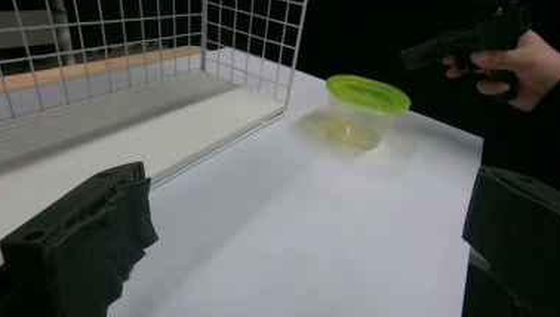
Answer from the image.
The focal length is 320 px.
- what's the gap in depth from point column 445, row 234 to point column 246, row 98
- 0.141 m
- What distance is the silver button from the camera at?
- not in view
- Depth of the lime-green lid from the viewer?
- 0.386 m
